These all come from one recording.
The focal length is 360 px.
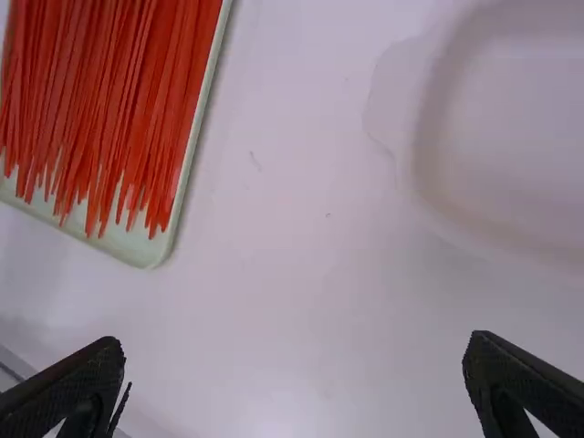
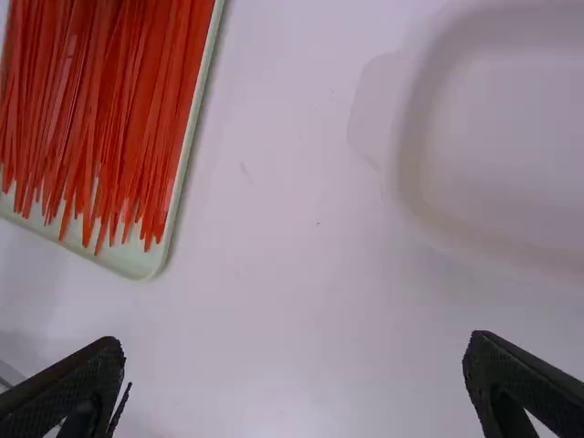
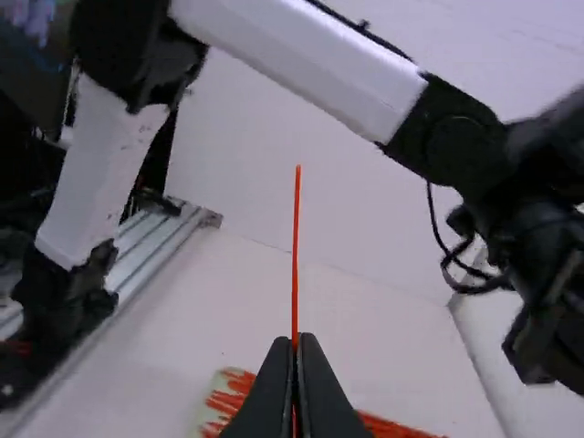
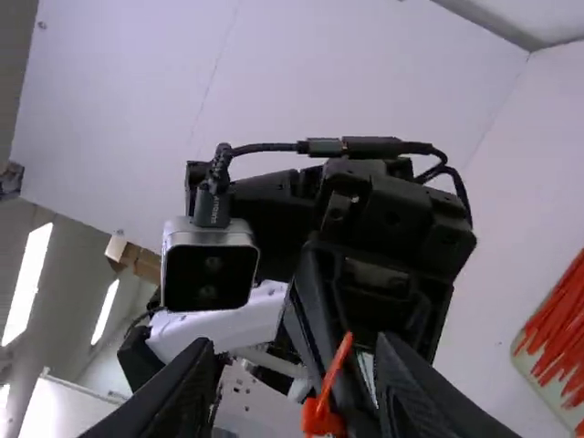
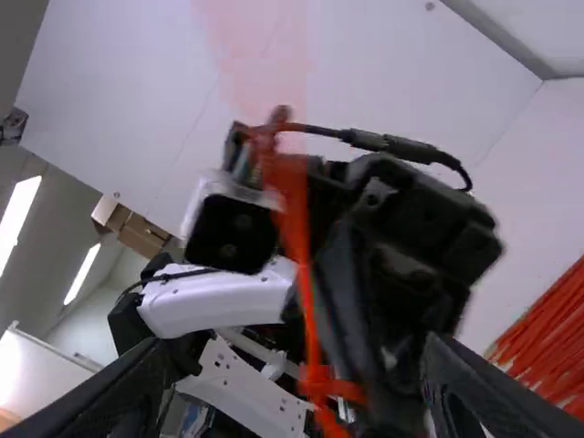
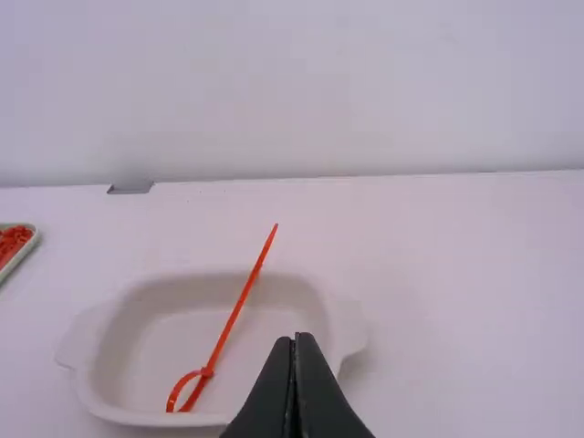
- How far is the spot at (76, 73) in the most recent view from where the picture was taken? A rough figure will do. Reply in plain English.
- It's roughly 50 cm from the lens.
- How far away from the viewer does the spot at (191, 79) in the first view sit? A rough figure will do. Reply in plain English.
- 29 cm, roughly.
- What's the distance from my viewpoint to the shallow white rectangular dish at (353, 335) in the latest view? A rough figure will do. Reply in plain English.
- The shallow white rectangular dish at (353, 335) in the latest view sits about 28 cm away.
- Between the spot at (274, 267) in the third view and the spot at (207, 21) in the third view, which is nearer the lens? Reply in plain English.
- The spot at (207, 21) in the third view, by the look of it.
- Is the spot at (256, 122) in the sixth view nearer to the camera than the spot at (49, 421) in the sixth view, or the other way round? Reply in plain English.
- That would be the spot at (49, 421) in the sixth view.
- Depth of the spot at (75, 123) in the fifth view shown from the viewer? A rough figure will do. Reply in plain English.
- That's 82 cm.
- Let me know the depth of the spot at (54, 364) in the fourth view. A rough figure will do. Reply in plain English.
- I'd estimate 372 cm.
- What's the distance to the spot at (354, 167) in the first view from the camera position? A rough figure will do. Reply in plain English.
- It's 25 cm away.
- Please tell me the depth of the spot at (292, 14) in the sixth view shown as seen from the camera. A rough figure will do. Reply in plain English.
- I'd say 46 cm.
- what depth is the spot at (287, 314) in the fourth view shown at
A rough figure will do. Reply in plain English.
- Approximately 17 cm.
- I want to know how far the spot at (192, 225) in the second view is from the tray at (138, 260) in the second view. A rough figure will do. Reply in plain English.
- The distance is about 7 cm.
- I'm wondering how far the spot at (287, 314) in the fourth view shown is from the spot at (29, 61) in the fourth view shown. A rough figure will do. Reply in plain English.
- The distance is about 90 cm.
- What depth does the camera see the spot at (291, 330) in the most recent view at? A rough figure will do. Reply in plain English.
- Close to 33 cm.
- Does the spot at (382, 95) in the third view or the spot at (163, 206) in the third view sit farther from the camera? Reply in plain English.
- The spot at (163, 206) in the third view lies farther out.
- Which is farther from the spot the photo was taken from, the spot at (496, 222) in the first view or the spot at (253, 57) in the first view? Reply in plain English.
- It's the spot at (253, 57) in the first view.
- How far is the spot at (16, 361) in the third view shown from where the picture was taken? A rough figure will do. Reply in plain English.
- It's roughly 40 cm from the lens.
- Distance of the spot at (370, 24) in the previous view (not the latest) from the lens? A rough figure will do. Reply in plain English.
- It's 75 cm away.
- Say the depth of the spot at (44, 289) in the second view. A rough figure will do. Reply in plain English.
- Roughly 38 cm.
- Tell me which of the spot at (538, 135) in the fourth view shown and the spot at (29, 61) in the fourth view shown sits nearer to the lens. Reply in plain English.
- The spot at (538, 135) in the fourth view shown is closest.
